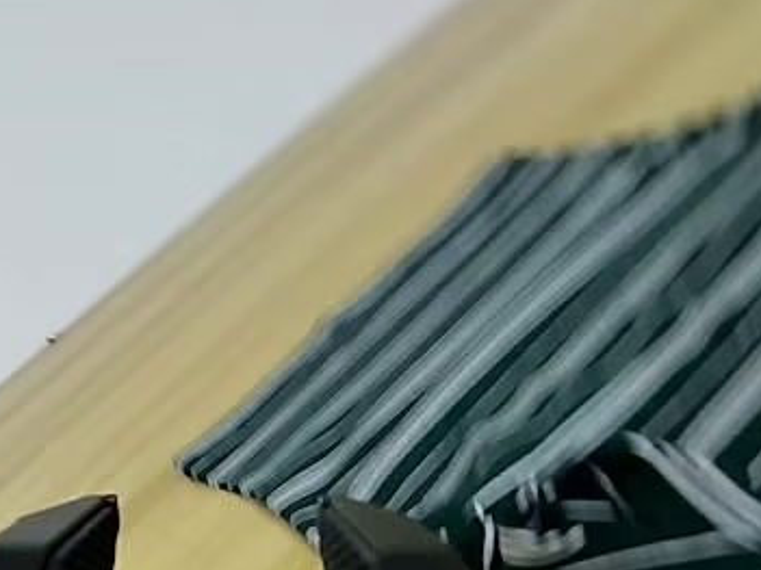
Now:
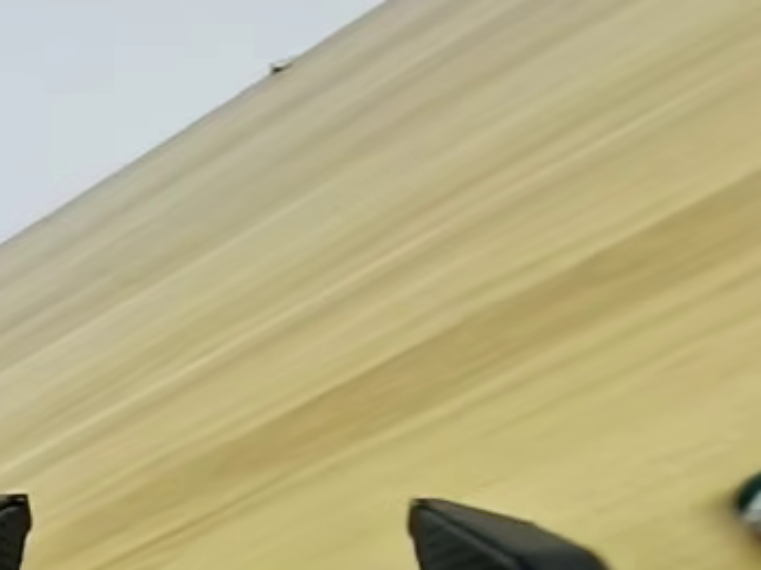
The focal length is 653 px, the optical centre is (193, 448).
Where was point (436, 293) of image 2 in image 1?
[122, 448]
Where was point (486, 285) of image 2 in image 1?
[143, 438]
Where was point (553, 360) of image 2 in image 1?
[165, 469]
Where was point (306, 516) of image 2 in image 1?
out of view
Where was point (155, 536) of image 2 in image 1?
out of view
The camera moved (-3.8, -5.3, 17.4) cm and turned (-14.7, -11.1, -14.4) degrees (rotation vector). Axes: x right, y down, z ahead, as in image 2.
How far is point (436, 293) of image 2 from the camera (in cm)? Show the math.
In image 1: (122, 448)
Lens distortion: small
Corrected for the turn = (122, 448) rotated by (14.7, 11.1, 14.4) degrees = (272, 276)
Shift in x = 272 - 436 = -164 px
Pixels from centre = 272 - 193 = 79 px
Depth = (focal length × move right - pixels from centre × move ahead) / shift = (653 × (-3.8) - 79 × 17.4) / (-164) = (-2481.4 - 1374.6) / (-164) = -3856 / (-164) = 23.5 cm
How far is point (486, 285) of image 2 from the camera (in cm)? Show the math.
In image 1: (143, 438)
Lens distortion: small
Corrected for the turn = (143, 438) rotated by (14.7, 11.1, 14.4) degrees = (296, 270)
Shift in x = 296 - 486 = -190 px
Pixels from centre = 296 - 193 = 103 px
Depth = (focal length × move right - pixels from centre × move ahead) / shift = (653 × (-3.8) - 103 × 17.4) / (-190) = (-2481.4 - 1792.2) / (-190) = -4273.6 / (-190) = 22.5 cm
